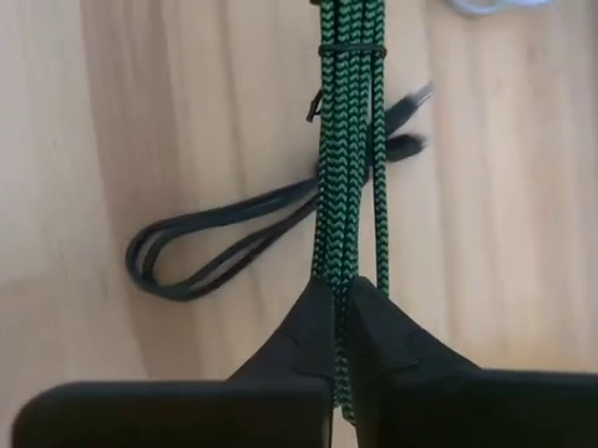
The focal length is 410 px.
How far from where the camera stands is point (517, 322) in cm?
21.2

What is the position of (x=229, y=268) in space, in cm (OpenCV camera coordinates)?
(-2.7, 1.7, 15.9)

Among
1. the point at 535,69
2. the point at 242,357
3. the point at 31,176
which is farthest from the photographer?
the point at 535,69

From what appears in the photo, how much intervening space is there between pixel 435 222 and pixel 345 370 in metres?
0.120

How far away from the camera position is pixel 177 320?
15.2 cm

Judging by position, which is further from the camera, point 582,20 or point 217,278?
point 582,20

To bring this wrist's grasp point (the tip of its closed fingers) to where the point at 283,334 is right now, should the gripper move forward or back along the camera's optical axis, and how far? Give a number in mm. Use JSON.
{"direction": "back", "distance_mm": 37}

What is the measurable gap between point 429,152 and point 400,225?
0.038 meters

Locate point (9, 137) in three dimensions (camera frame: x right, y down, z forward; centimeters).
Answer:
(-9.7, -2.9, 13.4)

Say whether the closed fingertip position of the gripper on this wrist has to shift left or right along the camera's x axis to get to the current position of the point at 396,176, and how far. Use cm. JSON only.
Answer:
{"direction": "right", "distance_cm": 3.5}

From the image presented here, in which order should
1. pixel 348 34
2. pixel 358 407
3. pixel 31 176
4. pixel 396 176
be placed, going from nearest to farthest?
pixel 358 407, pixel 348 34, pixel 31 176, pixel 396 176

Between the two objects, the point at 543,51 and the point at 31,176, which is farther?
the point at 543,51

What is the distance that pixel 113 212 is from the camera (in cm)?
14.5

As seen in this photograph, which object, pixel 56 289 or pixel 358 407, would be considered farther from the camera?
pixel 56 289

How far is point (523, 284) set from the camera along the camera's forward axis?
0.700 ft

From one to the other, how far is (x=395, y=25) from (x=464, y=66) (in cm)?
4.2

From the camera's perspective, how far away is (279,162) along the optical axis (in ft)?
0.546

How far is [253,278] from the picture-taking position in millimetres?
163

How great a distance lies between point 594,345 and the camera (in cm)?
23.2

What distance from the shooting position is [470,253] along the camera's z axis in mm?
201

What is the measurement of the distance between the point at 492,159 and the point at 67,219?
7.63 inches

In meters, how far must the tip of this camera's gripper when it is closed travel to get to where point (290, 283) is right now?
0.061

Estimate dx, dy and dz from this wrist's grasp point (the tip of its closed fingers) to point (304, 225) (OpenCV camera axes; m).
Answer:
(-0.007, -0.018, 0.061)

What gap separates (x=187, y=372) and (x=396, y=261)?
102mm

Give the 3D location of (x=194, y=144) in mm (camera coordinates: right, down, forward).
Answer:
(-40, -30, 155)

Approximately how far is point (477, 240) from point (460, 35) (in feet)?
0.335

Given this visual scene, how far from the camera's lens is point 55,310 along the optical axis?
13.8 centimetres
